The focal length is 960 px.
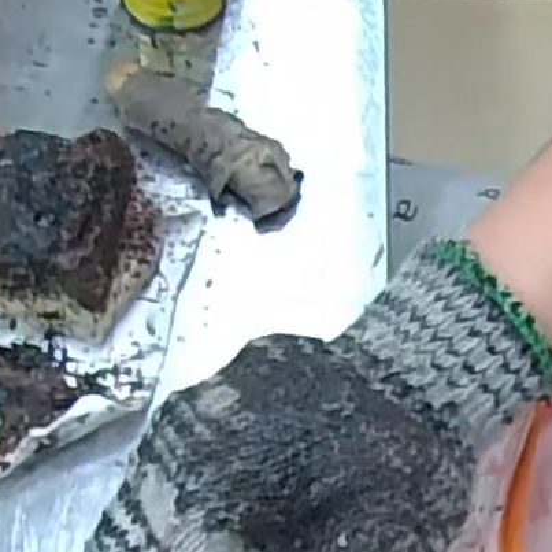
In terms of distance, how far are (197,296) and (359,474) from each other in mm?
236

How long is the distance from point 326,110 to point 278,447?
0.313 metres

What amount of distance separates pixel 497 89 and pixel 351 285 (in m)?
1.252

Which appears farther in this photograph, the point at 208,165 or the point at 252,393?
the point at 208,165

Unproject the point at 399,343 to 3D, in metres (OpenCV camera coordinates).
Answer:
(0.035, 0.019, 0.279)

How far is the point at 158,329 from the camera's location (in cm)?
45.8

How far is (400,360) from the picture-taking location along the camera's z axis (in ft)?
0.897

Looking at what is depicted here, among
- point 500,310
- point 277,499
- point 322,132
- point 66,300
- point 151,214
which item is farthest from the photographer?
point 322,132

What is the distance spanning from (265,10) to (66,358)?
9.41 inches

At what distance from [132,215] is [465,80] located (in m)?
1.360

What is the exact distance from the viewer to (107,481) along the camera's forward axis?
43.1cm

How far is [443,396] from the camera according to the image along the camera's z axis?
0.882ft

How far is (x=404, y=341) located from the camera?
10.94 inches

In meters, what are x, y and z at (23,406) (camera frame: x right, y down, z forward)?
(-0.115, 0.059, 0.441)

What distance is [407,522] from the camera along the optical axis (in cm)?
24.4

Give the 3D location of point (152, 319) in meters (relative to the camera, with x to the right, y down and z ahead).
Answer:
(-0.059, 0.021, 0.459)

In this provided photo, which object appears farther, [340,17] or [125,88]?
[340,17]

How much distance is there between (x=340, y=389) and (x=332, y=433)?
0.012m

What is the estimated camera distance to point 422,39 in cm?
165.8

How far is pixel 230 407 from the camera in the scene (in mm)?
255

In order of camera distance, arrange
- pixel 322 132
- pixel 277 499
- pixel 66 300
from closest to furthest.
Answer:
pixel 277 499
pixel 66 300
pixel 322 132

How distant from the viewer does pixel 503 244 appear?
0.291 metres

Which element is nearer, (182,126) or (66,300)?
(66,300)
